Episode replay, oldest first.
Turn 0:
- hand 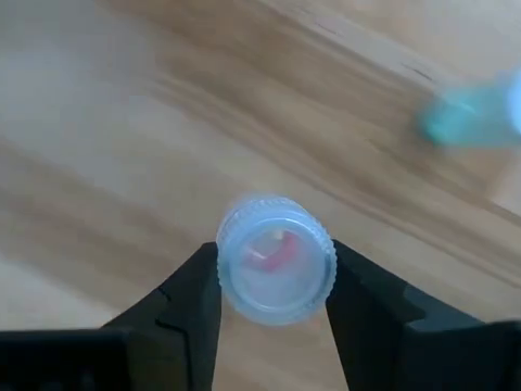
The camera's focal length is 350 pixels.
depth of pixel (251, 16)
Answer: Approx. 6.4 inches
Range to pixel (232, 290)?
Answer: Approx. 3.6 inches
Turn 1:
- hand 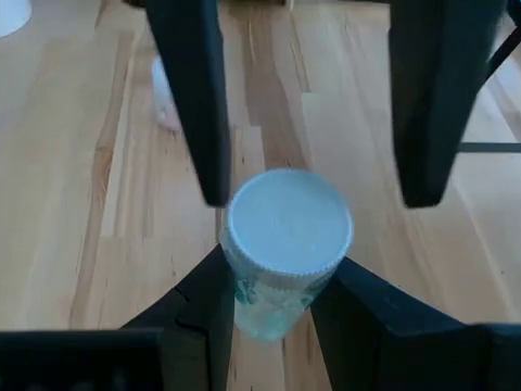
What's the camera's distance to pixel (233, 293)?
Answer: Approx. 3.6 inches
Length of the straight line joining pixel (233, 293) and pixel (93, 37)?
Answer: Approx. 15.2 inches
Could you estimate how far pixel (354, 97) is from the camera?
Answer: Approx. 14.8 inches
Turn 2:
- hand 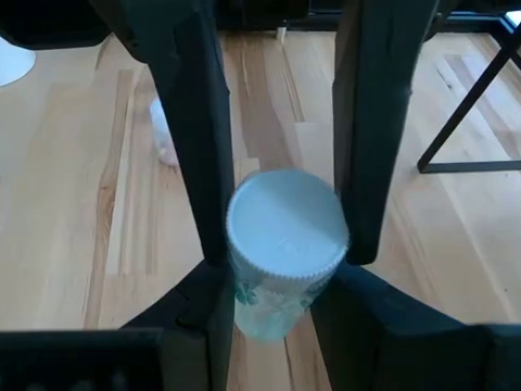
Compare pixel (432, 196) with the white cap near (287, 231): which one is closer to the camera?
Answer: The white cap near (287, 231)
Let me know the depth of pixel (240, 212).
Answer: Approx. 3.0 inches
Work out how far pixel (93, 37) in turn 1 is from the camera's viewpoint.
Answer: Approx. 14.6 inches
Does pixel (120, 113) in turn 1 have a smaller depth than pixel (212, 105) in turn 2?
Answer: No
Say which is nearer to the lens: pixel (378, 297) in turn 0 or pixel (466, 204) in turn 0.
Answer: Pixel (378, 297) in turn 0
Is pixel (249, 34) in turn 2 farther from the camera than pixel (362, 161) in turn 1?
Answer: Yes
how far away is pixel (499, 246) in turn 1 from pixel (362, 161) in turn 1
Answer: Approx. 5.2 inches
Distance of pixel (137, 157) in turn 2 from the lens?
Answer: Approx. 13.1 inches
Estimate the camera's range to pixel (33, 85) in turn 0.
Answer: Approx. 6.4 inches
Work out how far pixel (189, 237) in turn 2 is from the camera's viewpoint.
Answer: Approx. 11.5 inches
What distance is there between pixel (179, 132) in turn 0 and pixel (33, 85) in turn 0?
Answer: Approx. 2.9 inches
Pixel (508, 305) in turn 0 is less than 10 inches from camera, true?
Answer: Yes
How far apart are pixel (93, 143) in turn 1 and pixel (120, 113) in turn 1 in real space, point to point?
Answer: Approx. 1.6 inches
